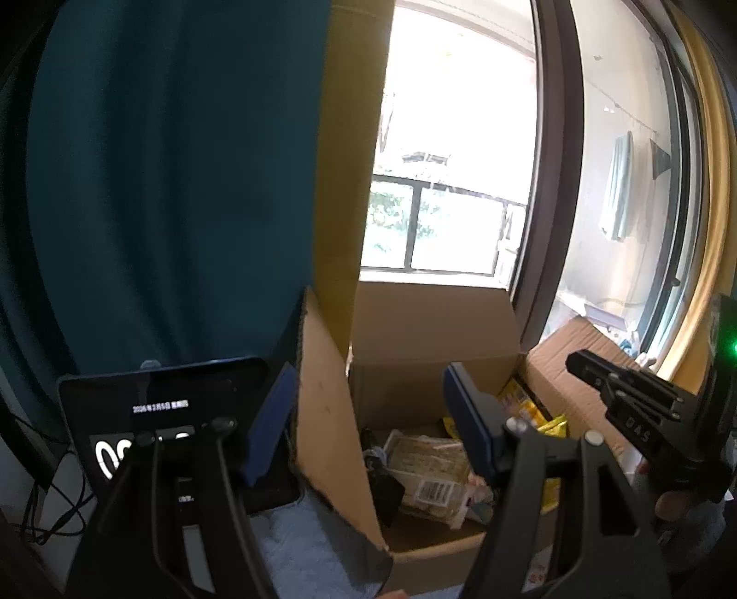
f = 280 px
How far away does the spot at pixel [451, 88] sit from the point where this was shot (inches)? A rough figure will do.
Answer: 58 inches
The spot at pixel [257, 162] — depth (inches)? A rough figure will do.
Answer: 7 inches
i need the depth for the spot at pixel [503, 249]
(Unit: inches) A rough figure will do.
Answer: 80 inches
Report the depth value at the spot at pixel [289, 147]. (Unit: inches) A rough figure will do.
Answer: 7 inches
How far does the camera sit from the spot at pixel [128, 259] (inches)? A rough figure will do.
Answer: 7 inches
